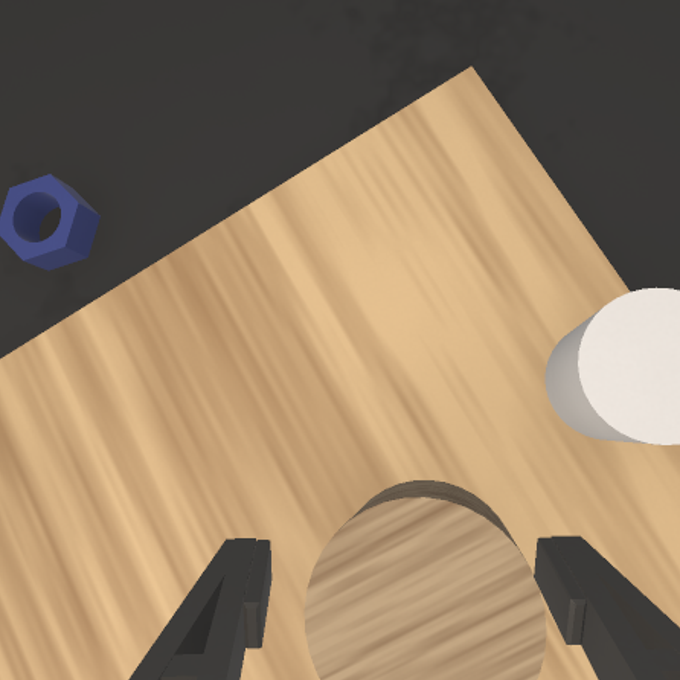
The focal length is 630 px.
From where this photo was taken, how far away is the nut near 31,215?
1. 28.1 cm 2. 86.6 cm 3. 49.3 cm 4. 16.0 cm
4

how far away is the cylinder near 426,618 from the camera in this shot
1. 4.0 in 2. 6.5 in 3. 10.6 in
1

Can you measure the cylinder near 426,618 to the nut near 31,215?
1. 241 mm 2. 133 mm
2

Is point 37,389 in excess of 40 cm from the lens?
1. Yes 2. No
2

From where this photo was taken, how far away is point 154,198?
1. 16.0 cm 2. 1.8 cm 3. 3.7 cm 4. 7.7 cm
1

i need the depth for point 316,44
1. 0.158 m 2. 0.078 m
1

